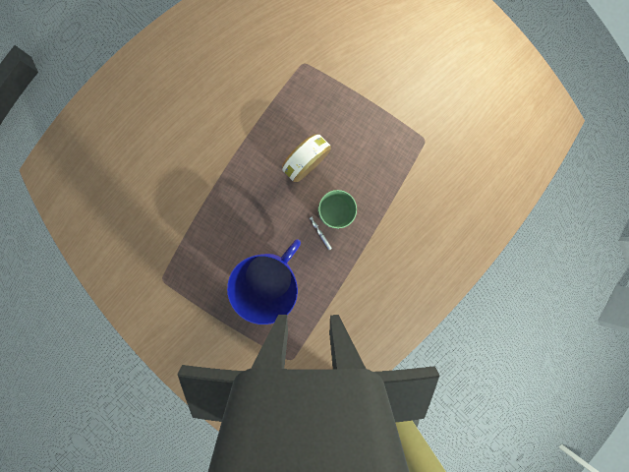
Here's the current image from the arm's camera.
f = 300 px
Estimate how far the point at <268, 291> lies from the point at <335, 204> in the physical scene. 19.3 cm.
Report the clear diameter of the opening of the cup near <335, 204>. 5.9 cm.
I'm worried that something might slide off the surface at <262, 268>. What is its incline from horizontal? 0 degrees.
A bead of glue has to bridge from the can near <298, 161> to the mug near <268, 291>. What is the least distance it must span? 9.4 cm.
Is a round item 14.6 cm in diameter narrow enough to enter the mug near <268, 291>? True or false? False.
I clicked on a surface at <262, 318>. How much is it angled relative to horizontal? 87 degrees.
